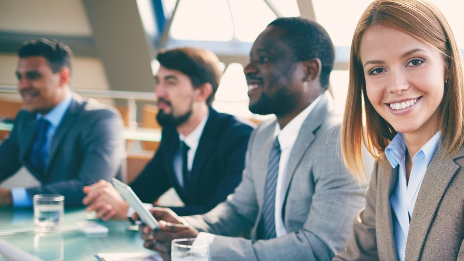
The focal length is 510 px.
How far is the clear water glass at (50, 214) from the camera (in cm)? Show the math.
Edge pixels: (48, 194), (48, 230)
True size ≈ 14.1 cm
Apparent size = 230 - 194 = 36 px
Depth = focal length · true size / apparent size = 510 · 14.1 / 36 = 199.8 cm
